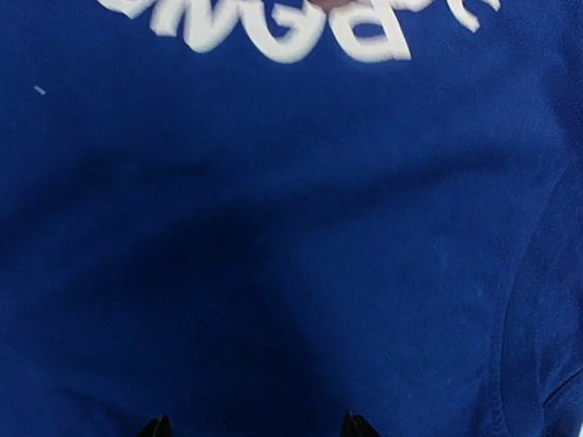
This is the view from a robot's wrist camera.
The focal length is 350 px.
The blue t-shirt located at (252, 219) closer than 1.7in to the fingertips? No
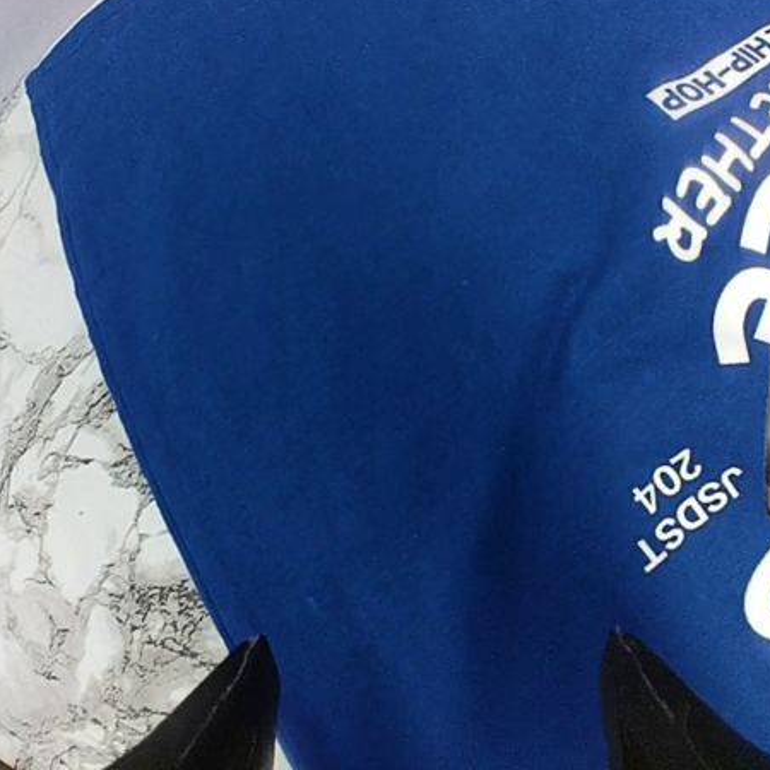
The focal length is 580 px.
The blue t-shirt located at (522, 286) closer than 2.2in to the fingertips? No
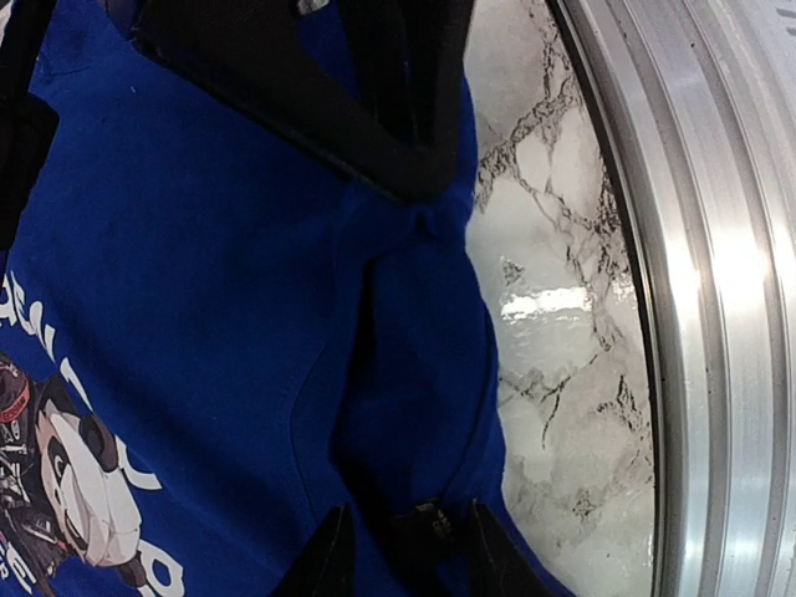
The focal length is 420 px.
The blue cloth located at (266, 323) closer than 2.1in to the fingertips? No
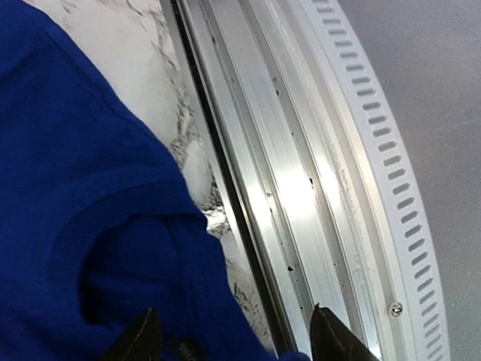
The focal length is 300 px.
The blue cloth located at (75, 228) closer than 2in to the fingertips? No
